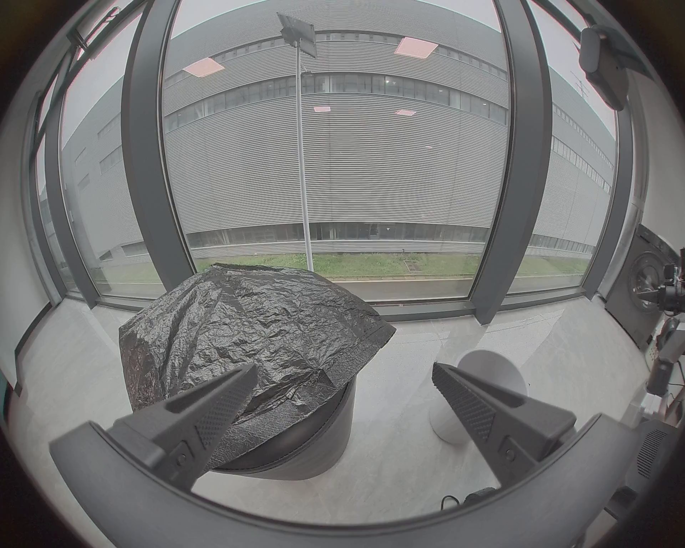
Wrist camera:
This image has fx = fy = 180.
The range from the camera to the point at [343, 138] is 493mm.
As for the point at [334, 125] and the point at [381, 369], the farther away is the point at [381, 369].
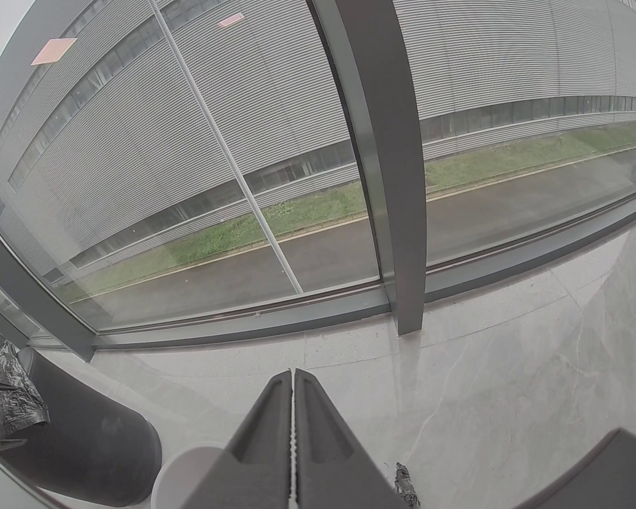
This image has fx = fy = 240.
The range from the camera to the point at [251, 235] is 566mm.
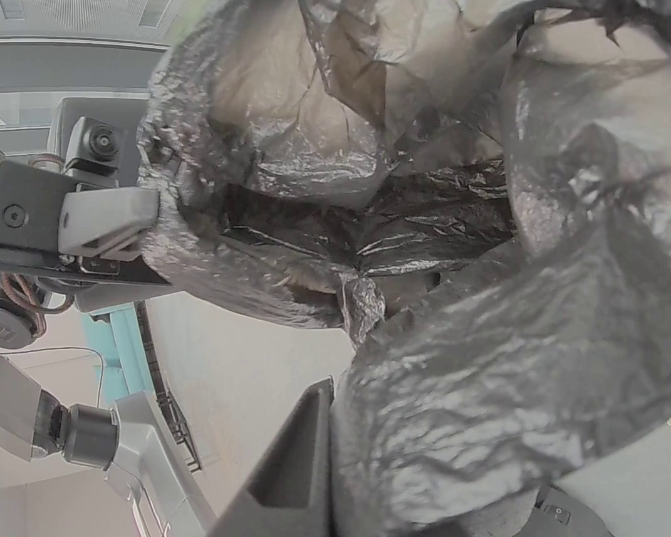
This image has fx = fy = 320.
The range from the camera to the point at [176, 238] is 98mm.
